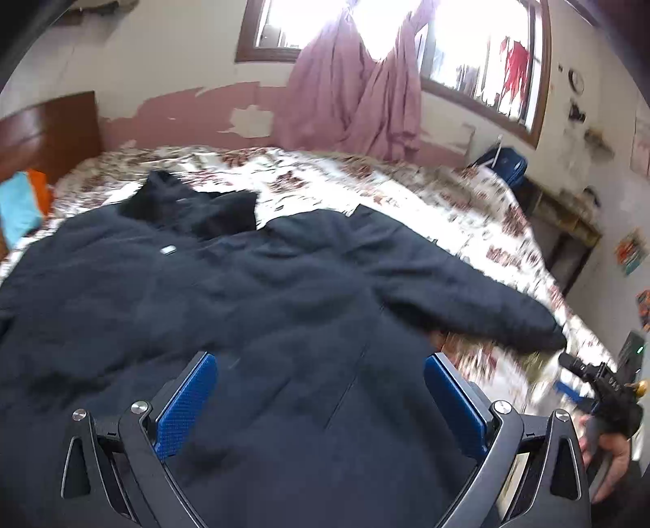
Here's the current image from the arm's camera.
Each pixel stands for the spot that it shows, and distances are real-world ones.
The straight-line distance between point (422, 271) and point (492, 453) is 0.25 meters.
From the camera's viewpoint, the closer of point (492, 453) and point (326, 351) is point (492, 453).
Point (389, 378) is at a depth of 0.19 meters.
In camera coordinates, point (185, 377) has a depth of 0.08 meters.
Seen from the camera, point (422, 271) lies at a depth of 0.28 meters.
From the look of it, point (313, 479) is 0.12 meters from the camera.
